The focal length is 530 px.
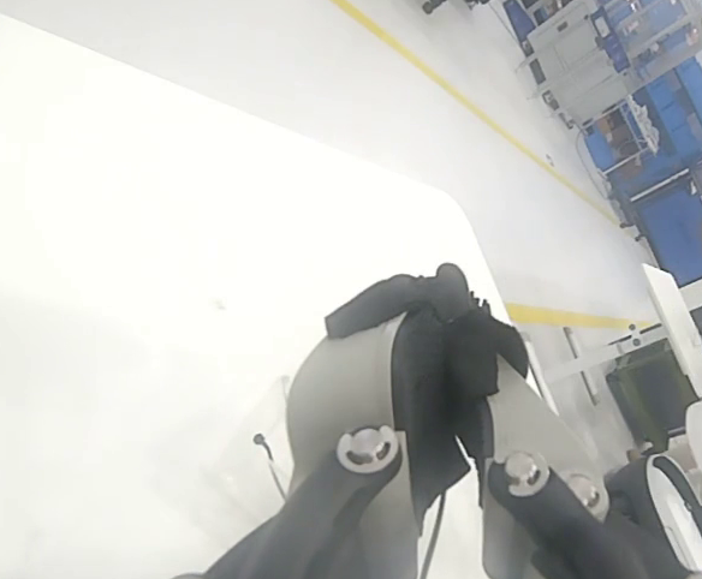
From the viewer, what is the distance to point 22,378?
0.282 metres

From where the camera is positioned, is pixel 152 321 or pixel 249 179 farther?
pixel 249 179

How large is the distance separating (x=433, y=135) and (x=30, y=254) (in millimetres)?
2677

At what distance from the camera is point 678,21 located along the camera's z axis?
444.4 cm

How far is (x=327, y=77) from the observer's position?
7.354 feet

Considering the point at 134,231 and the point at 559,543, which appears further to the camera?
the point at 134,231

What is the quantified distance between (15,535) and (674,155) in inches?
226.11

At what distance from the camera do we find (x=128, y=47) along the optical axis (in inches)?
61.13

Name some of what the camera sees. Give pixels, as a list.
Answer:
- thin black zip tie (426, 566)

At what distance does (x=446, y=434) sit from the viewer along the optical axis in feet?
0.404

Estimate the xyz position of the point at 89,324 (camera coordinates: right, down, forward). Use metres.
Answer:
(-0.131, 0.022, 0.318)

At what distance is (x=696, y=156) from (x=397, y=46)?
11.444ft

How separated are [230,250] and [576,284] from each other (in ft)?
11.644

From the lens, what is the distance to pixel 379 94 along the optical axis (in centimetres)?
253.1

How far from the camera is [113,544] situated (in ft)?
0.885

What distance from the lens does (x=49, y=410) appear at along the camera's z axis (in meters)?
0.283

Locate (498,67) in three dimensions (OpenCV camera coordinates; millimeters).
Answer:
(1245, -1765, 4323)

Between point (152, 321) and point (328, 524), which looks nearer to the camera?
point (328, 524)
